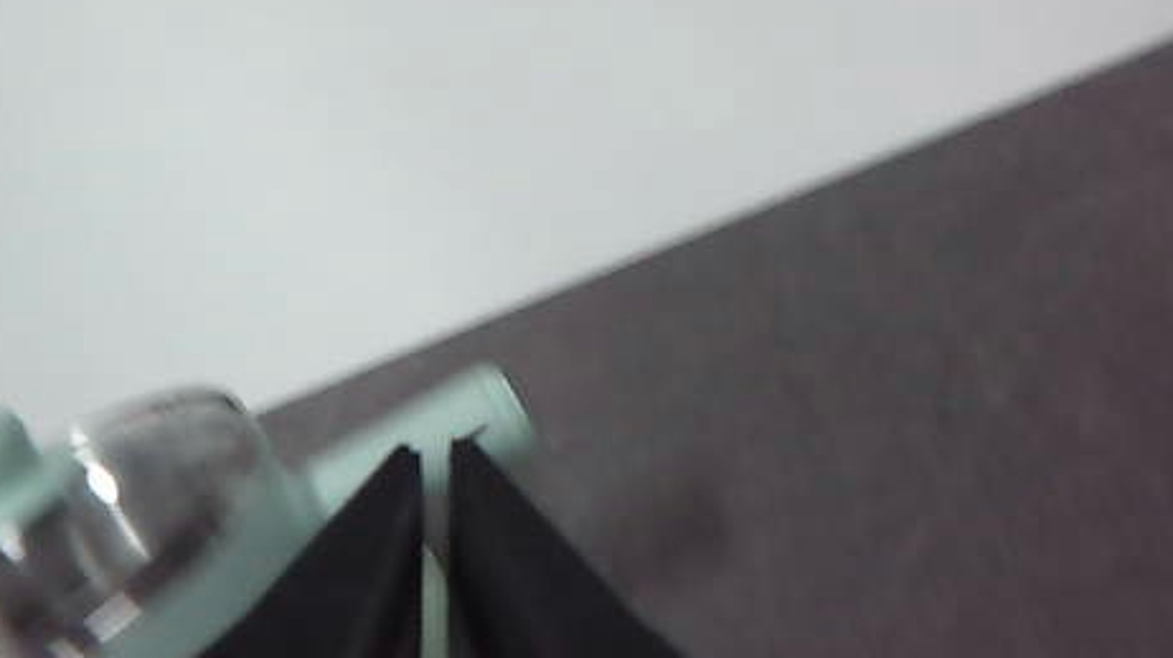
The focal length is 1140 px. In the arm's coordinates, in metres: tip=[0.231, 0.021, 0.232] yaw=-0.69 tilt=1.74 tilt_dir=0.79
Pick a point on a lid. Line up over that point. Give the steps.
Lid: pixel (62, 539)
Spot straight below the gripper: below the picture
Error right in the picture ~ -0.160 m
Error up in the picture ~ 0.232 m
Picture right, in the arm's axes = (cos(yaw), sin(yaw)) = (cos(-0.69), sin(-0.69)) = (0.771, -0.637)
Picture up, in the arm's axes = (-sin(yaw), cos(yaw)) = (0.637, 0.771)
Move = error right * picture right + error up * picture up = -0.160 * (0.771, -0.637) + 0.232 * (0.637, 0.771) = (0.024, 0.281) m
Goal = tip + move = (0.231, 0.021) + (0.024, 0.281) = (0.255, 0.302) m
Length of the move = sqrt(0.024**2 + 0.281**2) = 0.282 m
Lined up before the move (within 0.02 m)? 0.282 >= 0.02, so no
